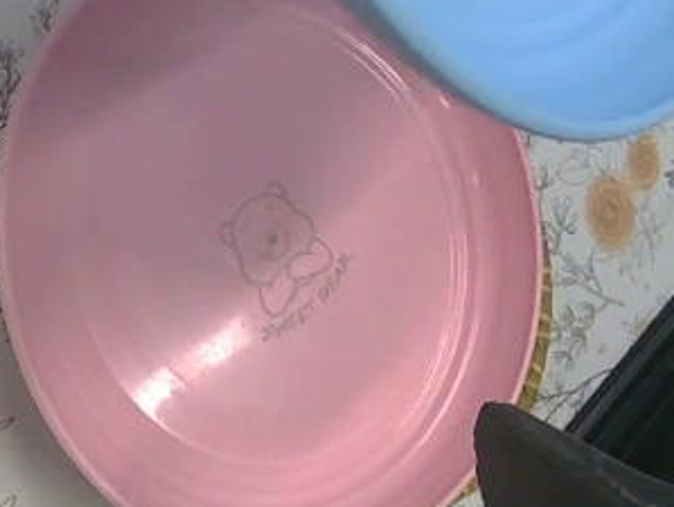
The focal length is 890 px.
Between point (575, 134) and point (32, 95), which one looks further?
point (32, 95)

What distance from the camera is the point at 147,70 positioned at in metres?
0.26

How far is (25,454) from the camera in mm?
261

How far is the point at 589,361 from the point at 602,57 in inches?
11.87

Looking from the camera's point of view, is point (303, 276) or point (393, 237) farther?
point (393, 237)

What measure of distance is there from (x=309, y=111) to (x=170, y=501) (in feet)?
0.45

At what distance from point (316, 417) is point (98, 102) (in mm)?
124

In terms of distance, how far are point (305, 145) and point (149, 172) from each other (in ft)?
0.19

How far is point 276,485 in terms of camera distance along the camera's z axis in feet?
0.92

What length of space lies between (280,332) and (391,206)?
2.51 inches

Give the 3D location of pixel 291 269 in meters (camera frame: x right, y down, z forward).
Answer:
(-0.015, 0.005, 0.295)

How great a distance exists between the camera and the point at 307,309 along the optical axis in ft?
0.97

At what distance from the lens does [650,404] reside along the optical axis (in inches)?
18.53

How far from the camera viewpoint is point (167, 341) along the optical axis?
26.6cm

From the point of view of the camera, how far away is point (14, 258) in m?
0.23

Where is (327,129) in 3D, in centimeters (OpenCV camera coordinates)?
(-0.4, -4.2, 30.7)

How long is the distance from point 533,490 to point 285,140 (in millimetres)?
191

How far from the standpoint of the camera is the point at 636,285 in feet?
1.55

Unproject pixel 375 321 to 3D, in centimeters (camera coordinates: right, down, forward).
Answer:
(1.3, 2.4, 31.3)

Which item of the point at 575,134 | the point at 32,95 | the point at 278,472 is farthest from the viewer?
the point at 278,472

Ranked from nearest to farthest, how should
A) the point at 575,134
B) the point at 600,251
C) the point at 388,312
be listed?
the point at 575,134
the point at 388,312
the point at 600,251

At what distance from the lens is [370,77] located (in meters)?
0.32

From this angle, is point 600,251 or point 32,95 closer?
point 32,95
